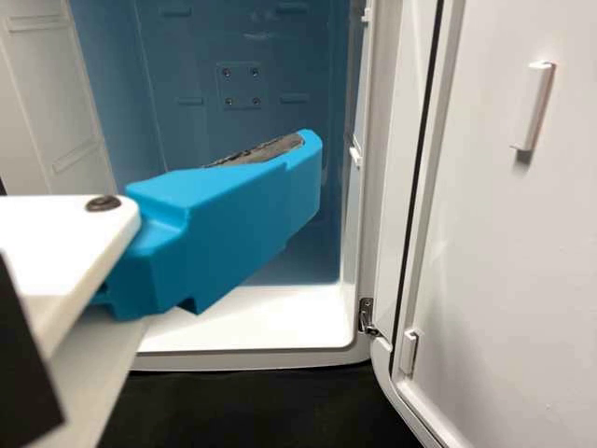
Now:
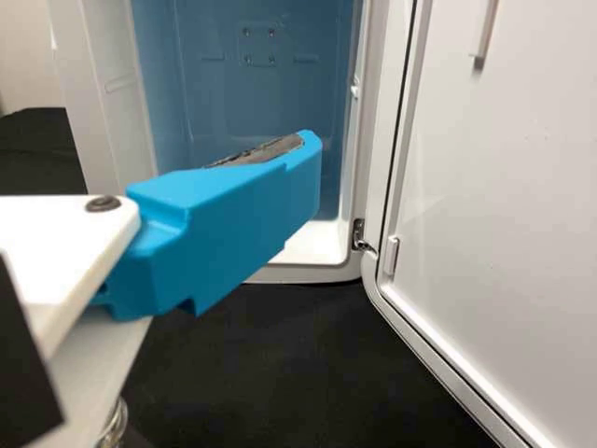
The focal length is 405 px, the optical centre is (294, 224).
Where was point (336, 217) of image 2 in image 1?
[336, 280]
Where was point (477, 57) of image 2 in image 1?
[521, 150]
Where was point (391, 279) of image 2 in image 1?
[409, 377]
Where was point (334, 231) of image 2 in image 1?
[336, 299]
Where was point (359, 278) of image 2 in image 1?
[370, 362]
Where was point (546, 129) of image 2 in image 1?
out of view
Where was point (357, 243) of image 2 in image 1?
[365, 327]
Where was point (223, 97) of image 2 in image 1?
[204, 143]
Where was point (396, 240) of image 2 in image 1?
[415, 336]
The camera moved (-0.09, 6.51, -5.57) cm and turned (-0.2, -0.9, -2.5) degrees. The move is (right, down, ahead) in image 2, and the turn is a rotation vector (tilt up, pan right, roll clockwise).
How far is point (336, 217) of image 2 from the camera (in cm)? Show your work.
Match in image 1: (336, 280)
Lens distortion: small
Without the rotation = (336, 280) rotated by (0.2, 0.9, 2.5) degrees = (340, 281)
Parallax in y = 281 - 217 = 64 px
Pixels from centre = 281 - 224 = 57 px
Depth = (focal length · move down - pixels from centre · move ahead) / parallax = (405 · 6.51 - 57 · (-5.57)) / 64 = (2636.55 - (-317.49)) / 64 = 2954.04 / 64 = 46.2 cm
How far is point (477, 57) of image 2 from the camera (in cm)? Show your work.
Match in image 1: (521, 150)
Lens distortion: small
Without the rotation = (521, 150) rotated by (0.2, 0.9, 2.5) degrees = (533, 158)
Parallax in y = 158 - 57 = 101 px
Pixels from centre = 158 - 224 = -66 px
Depth = (focal length · move down - pixels from centre · move ahead) / parallax = (405 · 6.51 - (-66) · (-5.57)) / 101 = (2636.55 - 367.62) / 101 = 2268.93 / 101 = 22.5 cm
